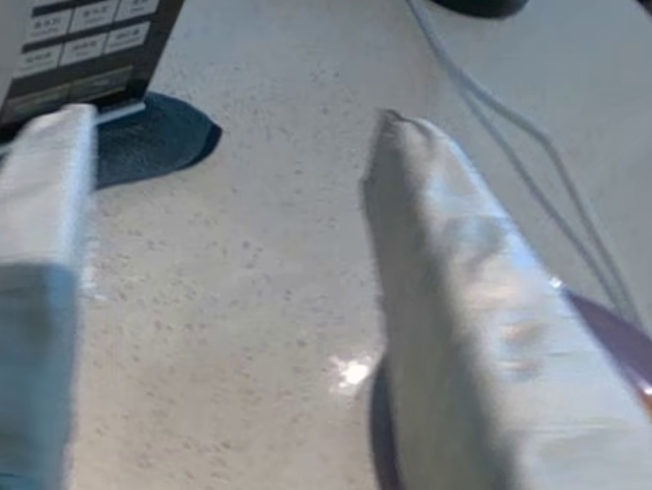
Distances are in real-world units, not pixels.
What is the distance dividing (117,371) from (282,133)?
0.625 ft

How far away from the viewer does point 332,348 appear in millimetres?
460

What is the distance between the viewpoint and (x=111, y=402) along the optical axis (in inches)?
15.33

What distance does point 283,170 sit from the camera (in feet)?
1.668

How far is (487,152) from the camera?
591 millimetres

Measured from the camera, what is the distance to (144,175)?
453 millimetres

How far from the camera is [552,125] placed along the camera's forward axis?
63.5cm

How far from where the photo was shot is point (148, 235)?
0.446m

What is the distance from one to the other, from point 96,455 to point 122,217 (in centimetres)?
12.7

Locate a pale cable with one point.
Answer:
[456, 73]

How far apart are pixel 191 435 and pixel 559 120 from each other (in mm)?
368

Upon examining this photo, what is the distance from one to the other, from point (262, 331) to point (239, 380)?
0.031 metres

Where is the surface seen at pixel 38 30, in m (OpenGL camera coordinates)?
(-0.116, 0.087, -0.335)

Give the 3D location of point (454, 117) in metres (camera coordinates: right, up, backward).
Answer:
(0.081, 0.085, -0.597)

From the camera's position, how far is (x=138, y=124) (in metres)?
0.445
